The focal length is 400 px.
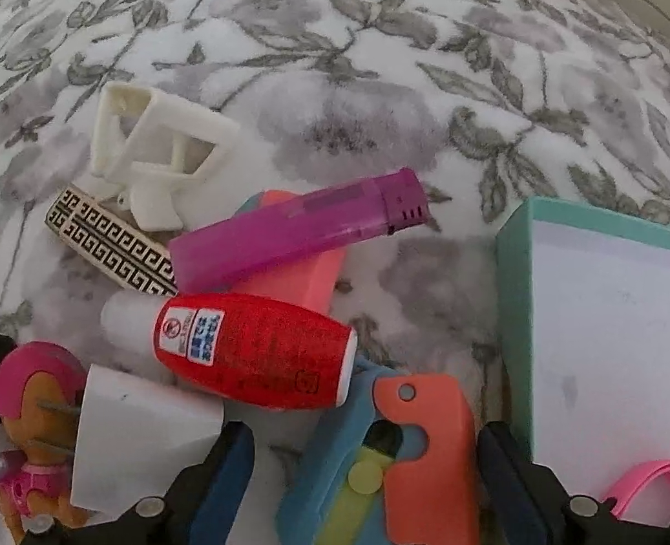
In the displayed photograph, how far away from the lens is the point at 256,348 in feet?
0.31

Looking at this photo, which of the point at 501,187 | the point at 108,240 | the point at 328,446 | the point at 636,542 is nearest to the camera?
the point at 636,542

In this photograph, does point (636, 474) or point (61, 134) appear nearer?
point (636, 474)

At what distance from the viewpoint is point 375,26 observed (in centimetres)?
19.3

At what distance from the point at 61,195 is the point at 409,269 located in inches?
5.84

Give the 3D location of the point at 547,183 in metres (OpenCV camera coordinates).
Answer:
(0.095, -0.043, 0.159)

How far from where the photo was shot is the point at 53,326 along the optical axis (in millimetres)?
134

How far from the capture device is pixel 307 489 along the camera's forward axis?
0.10 m

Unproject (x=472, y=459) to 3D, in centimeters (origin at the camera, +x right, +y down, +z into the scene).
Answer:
(3.9, 5.3, 10.0)

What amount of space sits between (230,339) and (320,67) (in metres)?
0.14

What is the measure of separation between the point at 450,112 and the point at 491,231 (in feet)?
0.18

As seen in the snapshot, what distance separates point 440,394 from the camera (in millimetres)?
103

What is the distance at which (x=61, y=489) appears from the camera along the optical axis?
0.313ft

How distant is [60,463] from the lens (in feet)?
0.33

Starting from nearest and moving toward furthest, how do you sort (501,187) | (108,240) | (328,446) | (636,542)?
(636,542) < (328,446) < (108,240) < (501,187)

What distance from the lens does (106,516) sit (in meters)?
0.11

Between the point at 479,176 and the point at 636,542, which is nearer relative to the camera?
the point at 636,542

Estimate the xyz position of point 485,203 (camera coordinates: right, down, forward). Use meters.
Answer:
(0.062, -0.030, 0.156)

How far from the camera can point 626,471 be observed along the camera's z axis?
115 millimetres

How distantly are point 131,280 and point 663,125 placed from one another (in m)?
0.31

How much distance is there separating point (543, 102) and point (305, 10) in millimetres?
143

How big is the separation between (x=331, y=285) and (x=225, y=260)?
0.04m

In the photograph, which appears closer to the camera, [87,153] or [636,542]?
[636,542]
